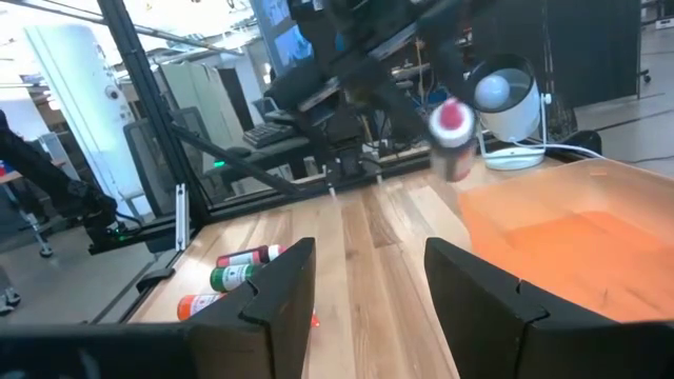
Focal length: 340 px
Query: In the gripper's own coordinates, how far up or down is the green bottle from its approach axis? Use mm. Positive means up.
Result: -214
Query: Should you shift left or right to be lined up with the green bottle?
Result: left
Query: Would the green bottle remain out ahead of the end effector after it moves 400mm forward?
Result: No
